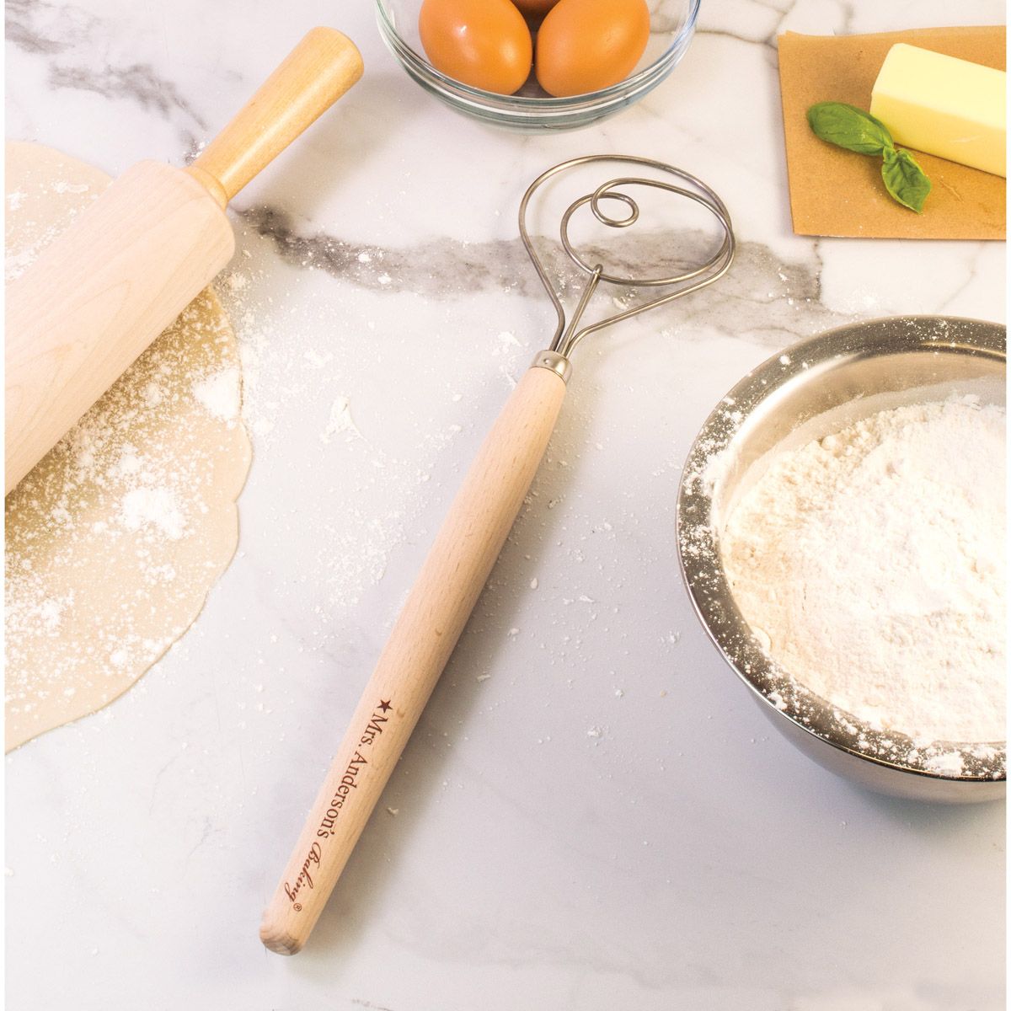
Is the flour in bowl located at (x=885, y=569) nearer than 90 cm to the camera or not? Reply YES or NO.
YES
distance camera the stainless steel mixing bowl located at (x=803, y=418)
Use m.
Approximately 0.556 m
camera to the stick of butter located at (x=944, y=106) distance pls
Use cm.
Approximately 65.2 cm
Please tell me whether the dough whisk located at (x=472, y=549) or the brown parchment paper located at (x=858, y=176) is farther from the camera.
The brown parchment paper
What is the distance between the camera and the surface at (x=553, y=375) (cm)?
Approximately 60.2 cm
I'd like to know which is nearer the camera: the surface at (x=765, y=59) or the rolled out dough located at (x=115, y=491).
The rolled out dough located at (x=115, y=491)
